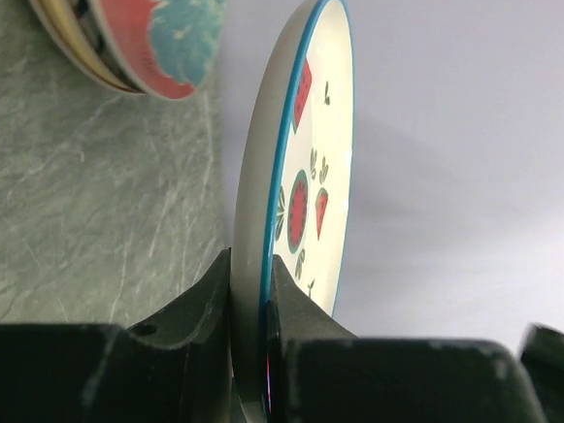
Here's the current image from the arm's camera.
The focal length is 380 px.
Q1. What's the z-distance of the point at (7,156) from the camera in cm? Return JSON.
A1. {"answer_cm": 25.9}

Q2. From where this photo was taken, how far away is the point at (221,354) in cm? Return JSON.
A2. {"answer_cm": 9.6}

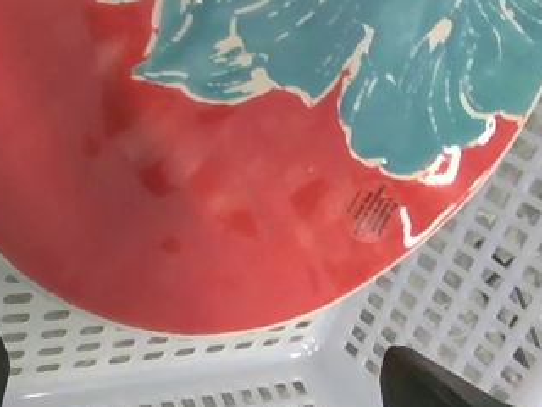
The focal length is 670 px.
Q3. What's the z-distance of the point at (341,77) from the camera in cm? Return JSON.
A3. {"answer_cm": 23.0}

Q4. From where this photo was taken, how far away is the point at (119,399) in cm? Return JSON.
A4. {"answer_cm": 27.6}

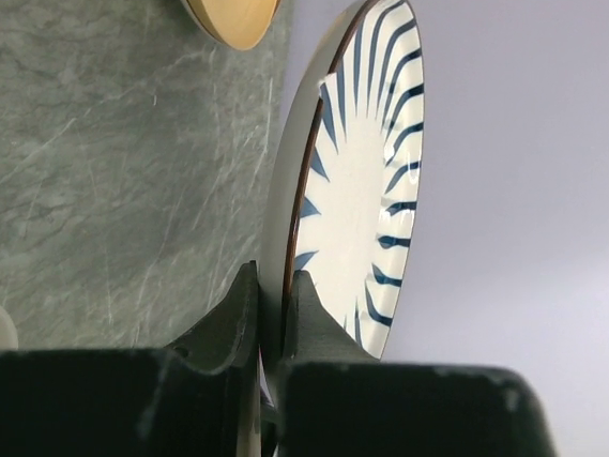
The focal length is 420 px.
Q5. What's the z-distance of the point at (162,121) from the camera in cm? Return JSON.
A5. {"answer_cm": 37.4}

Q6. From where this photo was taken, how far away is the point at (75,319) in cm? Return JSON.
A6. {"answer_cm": 34.1}

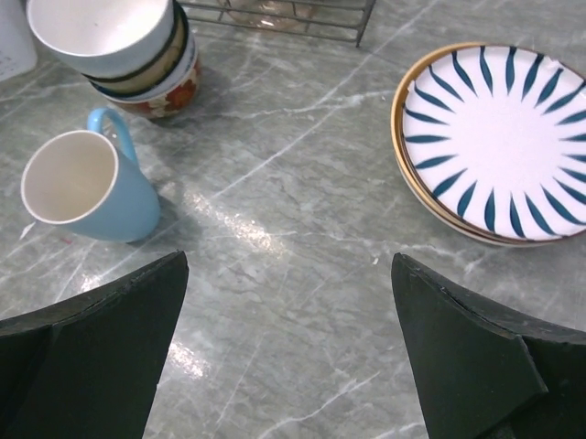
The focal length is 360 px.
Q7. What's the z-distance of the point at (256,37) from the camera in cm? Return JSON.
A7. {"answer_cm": 44.7}

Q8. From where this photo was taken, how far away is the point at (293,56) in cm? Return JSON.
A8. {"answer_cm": 43.4}

